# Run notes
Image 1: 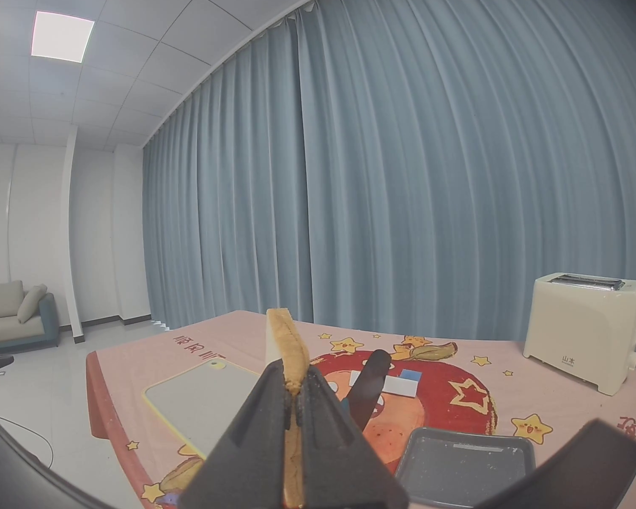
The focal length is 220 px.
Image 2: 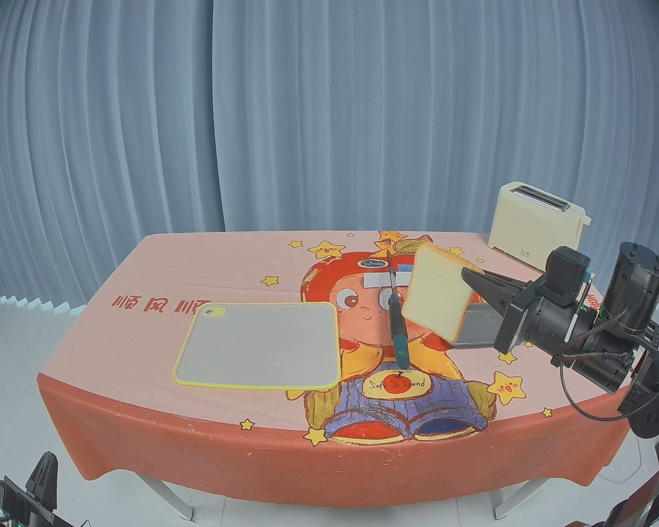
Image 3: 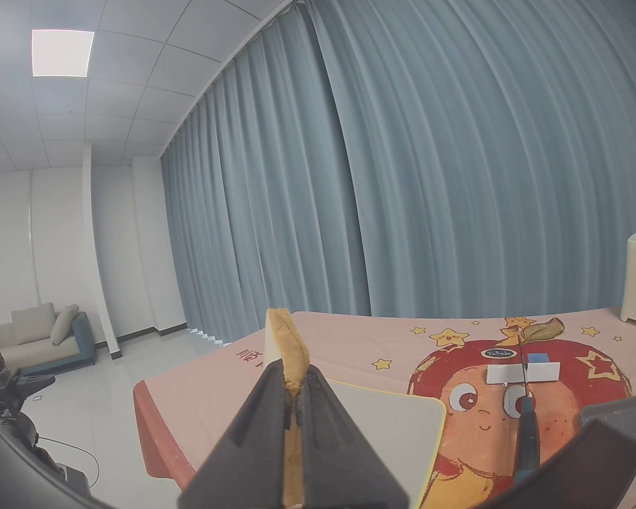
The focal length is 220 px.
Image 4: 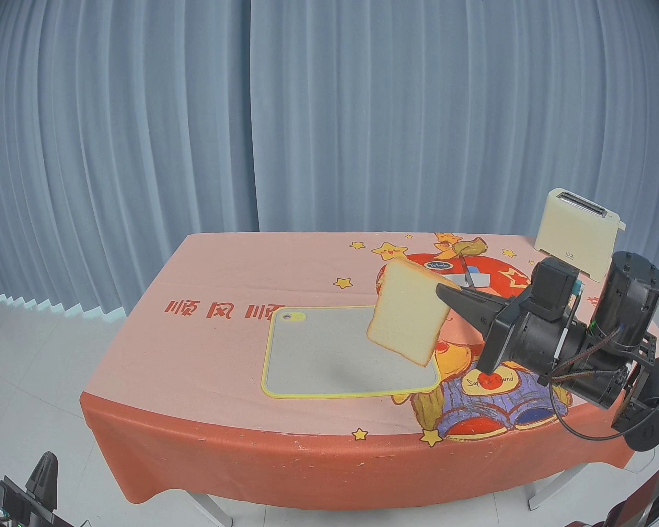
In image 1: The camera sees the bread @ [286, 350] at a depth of 9.5 centimeters.
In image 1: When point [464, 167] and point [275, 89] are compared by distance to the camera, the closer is point [464, 167].
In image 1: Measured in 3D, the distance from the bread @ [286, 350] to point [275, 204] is 131.1 centimeters.
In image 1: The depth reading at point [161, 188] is 232.7 centimeters.
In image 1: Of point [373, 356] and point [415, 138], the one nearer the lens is point [373, 356].
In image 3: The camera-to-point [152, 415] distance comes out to 26.9 centimeters.
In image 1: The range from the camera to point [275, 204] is 133.2 centimeters.
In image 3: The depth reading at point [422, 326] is 51.3 centimeters.
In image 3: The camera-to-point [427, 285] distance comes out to 101.7 centimeters.
